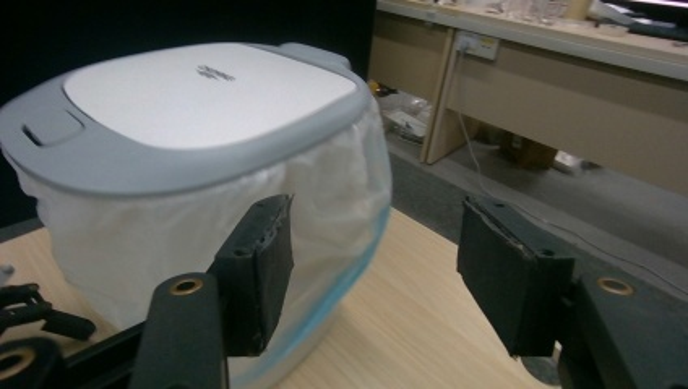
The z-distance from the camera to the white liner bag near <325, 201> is 22 centimetres.
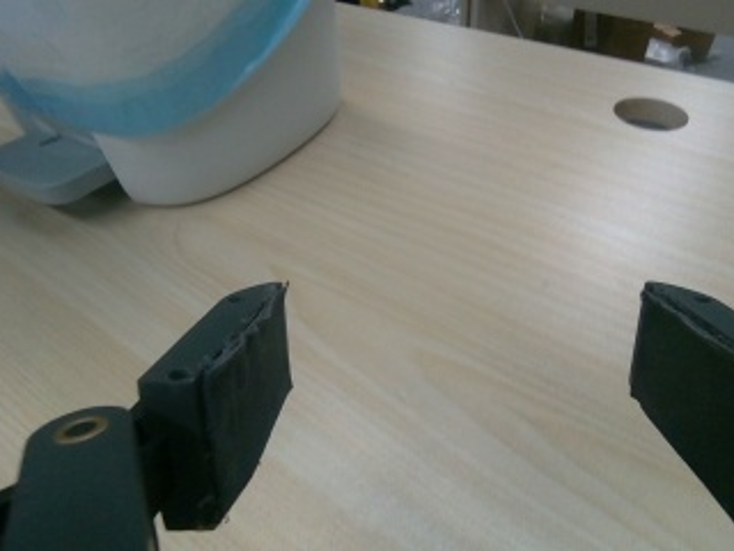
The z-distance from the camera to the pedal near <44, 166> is 27 centimetres.
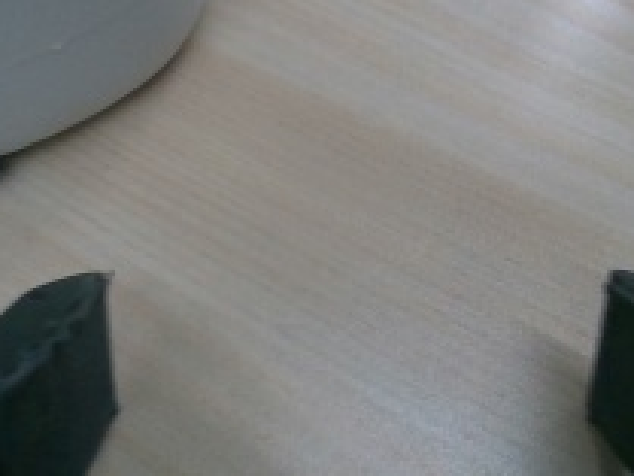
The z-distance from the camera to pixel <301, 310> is 11 centimetres.
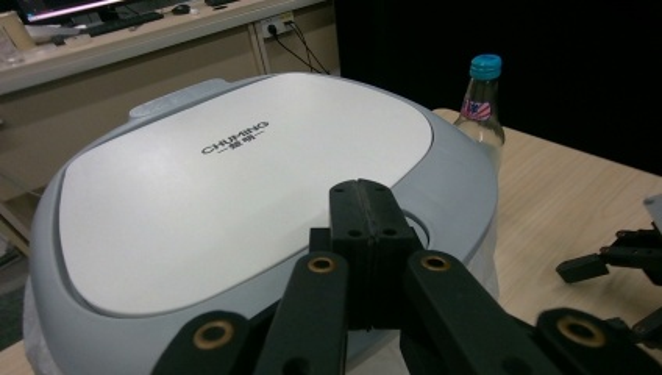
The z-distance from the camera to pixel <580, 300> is 35 centimetres.
